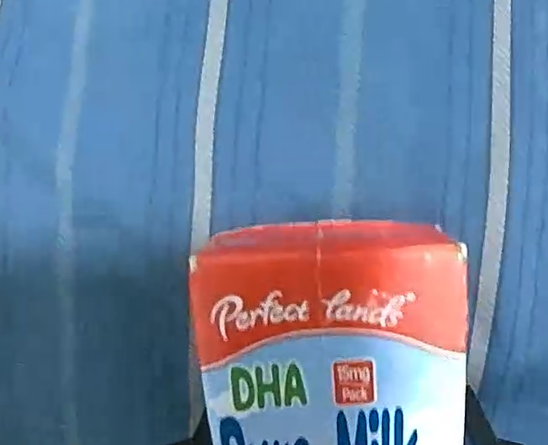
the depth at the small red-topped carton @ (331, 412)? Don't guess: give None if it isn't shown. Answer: 3.3 inches
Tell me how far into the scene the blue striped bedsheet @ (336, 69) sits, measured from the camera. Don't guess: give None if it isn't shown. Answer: 4.4 inches
